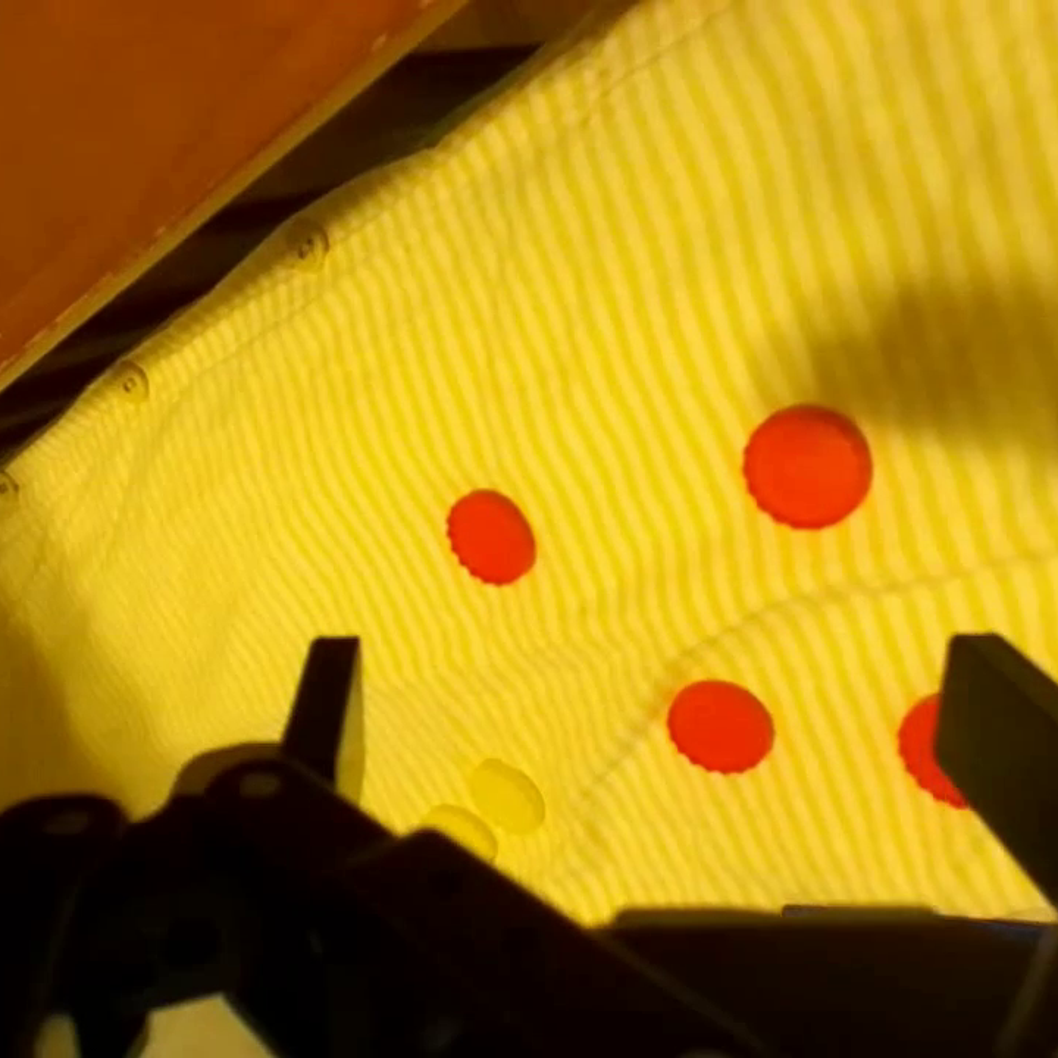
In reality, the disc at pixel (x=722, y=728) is 3.2 cm wide.
